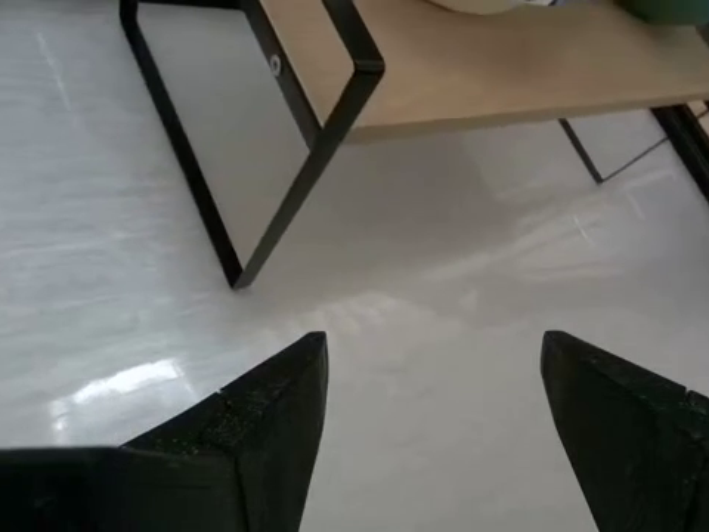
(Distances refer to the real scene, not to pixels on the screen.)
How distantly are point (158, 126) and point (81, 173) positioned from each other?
5.7 cm

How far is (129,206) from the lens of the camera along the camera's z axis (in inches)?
11.27

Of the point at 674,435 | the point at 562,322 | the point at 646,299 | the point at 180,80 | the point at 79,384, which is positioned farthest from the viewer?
the point at 646,299

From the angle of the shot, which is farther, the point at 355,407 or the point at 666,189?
the point at 666,189

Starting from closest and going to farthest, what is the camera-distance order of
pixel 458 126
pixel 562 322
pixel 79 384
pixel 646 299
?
pixel 458 126
pixel 79 384
pixel 562 322
pixel 646 299

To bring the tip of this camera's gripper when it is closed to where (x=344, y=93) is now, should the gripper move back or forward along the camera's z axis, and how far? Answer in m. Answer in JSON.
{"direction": "forward", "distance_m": 0.044}

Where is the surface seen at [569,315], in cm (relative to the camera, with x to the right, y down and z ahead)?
(18.9, 4.3, 40.5)

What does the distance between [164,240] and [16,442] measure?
12.0 centimetres

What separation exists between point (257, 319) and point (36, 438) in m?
0.117

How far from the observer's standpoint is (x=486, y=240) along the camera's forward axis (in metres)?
0.400

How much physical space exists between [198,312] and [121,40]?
19.5cm

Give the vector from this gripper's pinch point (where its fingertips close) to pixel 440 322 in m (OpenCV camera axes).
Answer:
(0.044, 0.021, 0.237)

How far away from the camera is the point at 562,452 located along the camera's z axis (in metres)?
0.342

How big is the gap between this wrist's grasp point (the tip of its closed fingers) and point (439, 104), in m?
0.132

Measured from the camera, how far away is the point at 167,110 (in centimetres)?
31.9

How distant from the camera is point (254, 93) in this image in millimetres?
359

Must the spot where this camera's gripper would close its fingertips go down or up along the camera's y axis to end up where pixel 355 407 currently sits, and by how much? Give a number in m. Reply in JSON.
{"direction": "down", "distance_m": 0.066}

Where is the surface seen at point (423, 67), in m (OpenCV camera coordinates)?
(0.030, -0.087, 0.209)

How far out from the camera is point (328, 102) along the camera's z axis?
0.174 m

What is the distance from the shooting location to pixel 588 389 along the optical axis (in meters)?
0.081

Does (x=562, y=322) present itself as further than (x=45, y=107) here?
Yes

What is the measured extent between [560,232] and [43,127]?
411 mm

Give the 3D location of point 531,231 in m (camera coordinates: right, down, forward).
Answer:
(0.163, -0.032, 0.430)

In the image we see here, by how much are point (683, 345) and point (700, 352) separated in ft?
0.089

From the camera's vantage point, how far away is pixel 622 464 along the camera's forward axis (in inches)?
2.82

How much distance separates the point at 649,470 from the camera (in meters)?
0.065
